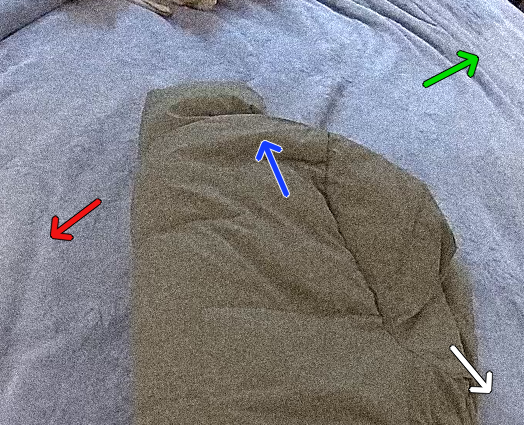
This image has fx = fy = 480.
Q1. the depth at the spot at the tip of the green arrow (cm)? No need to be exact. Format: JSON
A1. {"value_cm": 96}

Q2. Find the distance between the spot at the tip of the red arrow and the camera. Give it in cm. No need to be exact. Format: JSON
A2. {"value_cm": 48}

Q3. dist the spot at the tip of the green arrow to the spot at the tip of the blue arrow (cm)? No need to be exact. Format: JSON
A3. {"value_cm": 80}

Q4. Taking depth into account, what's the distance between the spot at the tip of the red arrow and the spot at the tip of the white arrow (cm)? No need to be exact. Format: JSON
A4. {"value_cm": 52}

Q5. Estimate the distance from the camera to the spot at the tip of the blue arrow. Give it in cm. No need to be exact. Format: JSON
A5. {"value_cm": 40}

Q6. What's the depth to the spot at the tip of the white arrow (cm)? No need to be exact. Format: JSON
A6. {"value_cm": 47}

